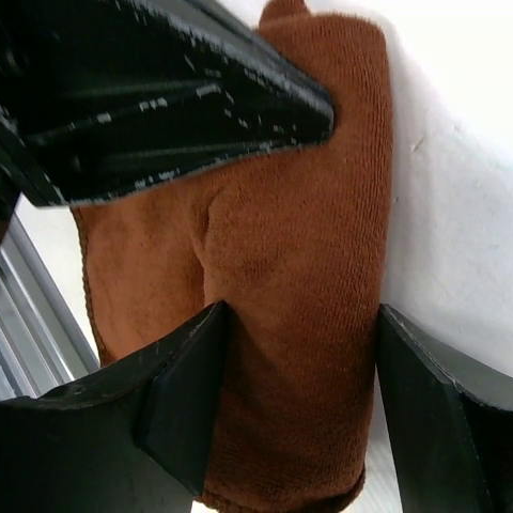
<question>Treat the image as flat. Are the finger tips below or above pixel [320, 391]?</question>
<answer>above</answer>
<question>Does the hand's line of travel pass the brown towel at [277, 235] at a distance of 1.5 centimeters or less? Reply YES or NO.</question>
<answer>NO</answer>
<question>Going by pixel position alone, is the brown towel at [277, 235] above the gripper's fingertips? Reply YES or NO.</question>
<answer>YES</answer>
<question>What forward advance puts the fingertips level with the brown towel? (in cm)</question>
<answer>approx. 0.9 centimeters</answer>
